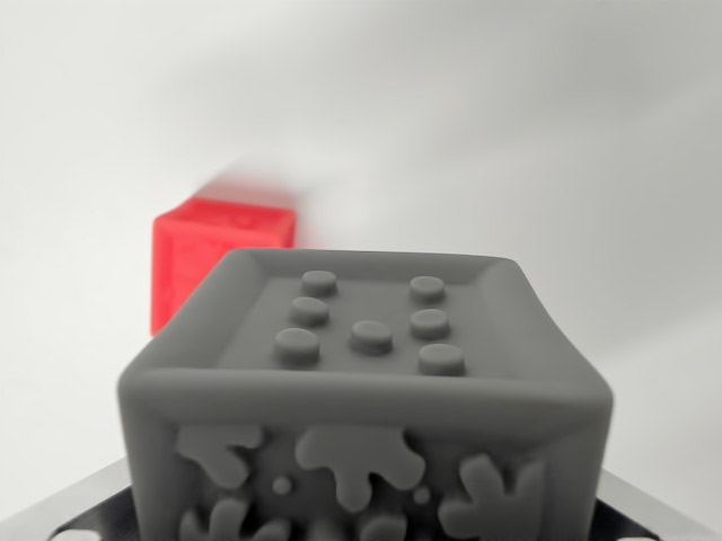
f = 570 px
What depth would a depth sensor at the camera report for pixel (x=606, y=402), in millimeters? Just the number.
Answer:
70
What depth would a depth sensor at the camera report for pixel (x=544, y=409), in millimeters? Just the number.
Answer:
69
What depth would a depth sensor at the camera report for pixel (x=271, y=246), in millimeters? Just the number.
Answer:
245
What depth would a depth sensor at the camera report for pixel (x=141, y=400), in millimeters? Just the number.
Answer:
69
